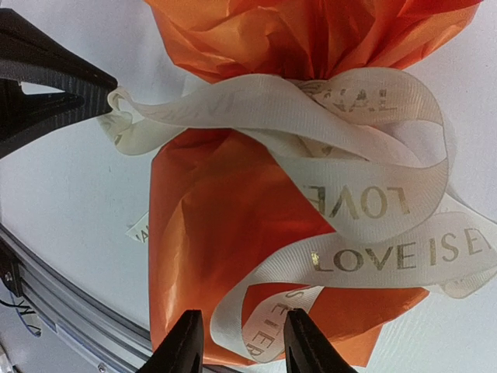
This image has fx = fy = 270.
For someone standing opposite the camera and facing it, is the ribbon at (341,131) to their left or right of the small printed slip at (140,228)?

Left

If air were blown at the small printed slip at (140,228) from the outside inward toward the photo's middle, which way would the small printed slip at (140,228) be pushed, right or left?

Right

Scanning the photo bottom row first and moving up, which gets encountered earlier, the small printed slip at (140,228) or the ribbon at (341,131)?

The small printed slip

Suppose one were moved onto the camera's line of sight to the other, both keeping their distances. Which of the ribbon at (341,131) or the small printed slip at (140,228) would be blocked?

The small printed slip

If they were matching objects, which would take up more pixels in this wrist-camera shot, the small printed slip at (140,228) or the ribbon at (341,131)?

The ribbon

